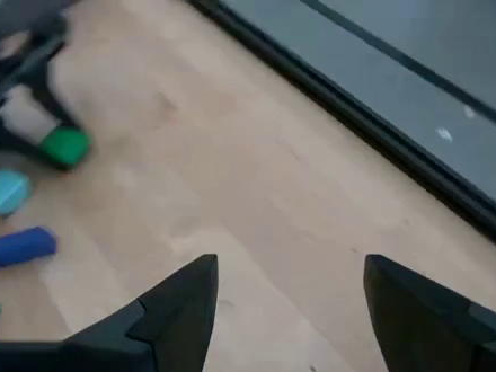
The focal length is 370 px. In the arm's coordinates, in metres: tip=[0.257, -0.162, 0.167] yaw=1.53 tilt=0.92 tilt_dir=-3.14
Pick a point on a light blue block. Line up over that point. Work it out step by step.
Light blue block: pixel (1, 193)
Spot straight below the gripper: (287, 364)
Offset right in the picture ≈ -0.240 m
Offset up in the picture ≈ 0.133 m
Picture right, in the arm's axes = (cos(yaw), sin(yaw)) = (cos(1.53), sin(1.53)) = (0.041, 0.999)
Picture up, in the arm's axes = (-sin(yaw), cos(yaw)) = (-0.999, 0.041)
Move = offset right * picture right + offset up * picture up = -0.240 * (0.041, 0.999) + 0.133 * (-0.999, 0.041) = (-0.143, -0.234) m
Goal = tip + move = (0.257, -0.162) + (-0.143, -0.234) = (0.114, -0.396) m
Length of the move = sqrt((-0.143)^2 + (-0.234)^2) = 0.274 m
Lined up before the move (within 0.02 m)? 0.274 >= 0.02, so no
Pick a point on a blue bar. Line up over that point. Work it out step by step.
Blue bar: pixel (0, 250)
Spot straight below the gripper: (287, 364)
Offset right in the picture ≈ -0.219 m
Offset up in the picture ≈ 0.078 m
Picture right, in the arm's axes = (cos(yaw), sin(yaw)) = (cos(1.53), sin(1.53)) = (0.041, 0.999)
Picture up, in the arm's axes = (-sin(yaw), cos(yaw)) = (-0.999, 0.041)
Move = offset right * picture right + offset up * picture up = -0.219 * (0.041, 0.999) + 0.078 * (-0.999, 0.041) = (-0.087, -0.216) m
Goal = tip + move = (0.257, -0.162) + (-0.087, -0.216) = (0.170, -0.378) m
Length of the move = sqrt((-0.087)^2 + (-0.216)^2) = 0.233 m
Lined up before the move (within 0.02 m)? 0.233 >= 0.02, so no
